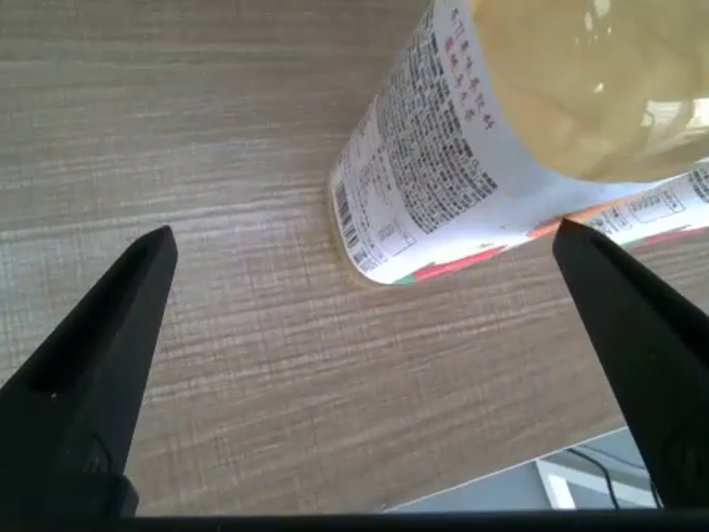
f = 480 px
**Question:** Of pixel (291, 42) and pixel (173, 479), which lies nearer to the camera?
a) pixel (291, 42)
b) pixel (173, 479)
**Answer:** b)

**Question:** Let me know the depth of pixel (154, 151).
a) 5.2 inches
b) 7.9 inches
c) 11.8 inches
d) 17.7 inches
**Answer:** b)

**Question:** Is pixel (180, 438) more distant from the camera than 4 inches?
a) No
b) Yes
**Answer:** b)

